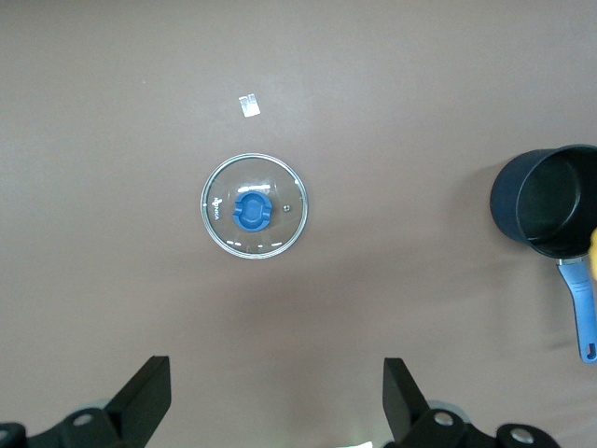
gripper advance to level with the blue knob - 37.6 centimeters
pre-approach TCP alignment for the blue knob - 6.3 centimeters to the left, 5.0 centimeters up
